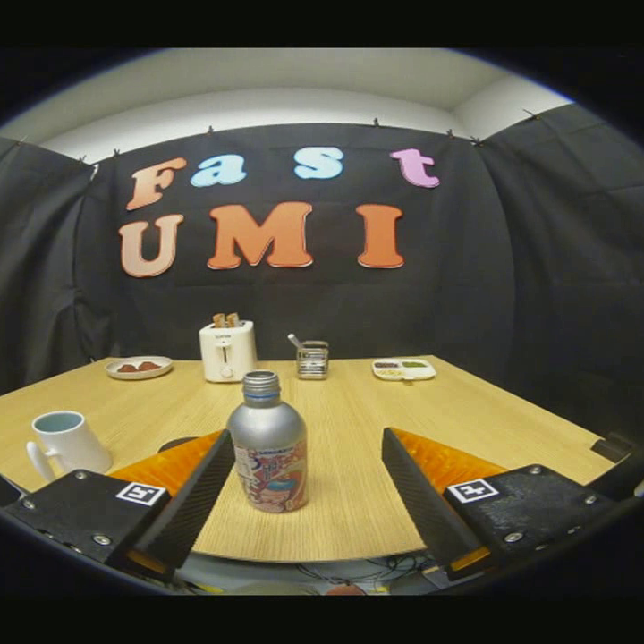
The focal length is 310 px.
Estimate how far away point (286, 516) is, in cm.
17.8
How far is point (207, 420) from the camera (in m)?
0.401
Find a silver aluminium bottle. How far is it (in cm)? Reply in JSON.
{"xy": [266, 447], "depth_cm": 15.5}
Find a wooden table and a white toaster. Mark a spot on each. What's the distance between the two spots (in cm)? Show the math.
Wooden table: pixel (345, 510), depth ≈ 18.6 cm
White toaster: pixel (227, 351), depth ≈ 61.8 cm
Gap in the image plane ≈ 24.5 cm
Depth gap = 61.8 - 18.6 = 43.2 cm
Straight-line distance = sqrt(gap in the image plane^2 + depth gap^2) = sqrt(24.5^2 + 43.2^2) = 49.7 cm
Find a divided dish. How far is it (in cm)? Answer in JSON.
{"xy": [403, 368], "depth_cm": 65.6}
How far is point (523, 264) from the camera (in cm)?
76.4
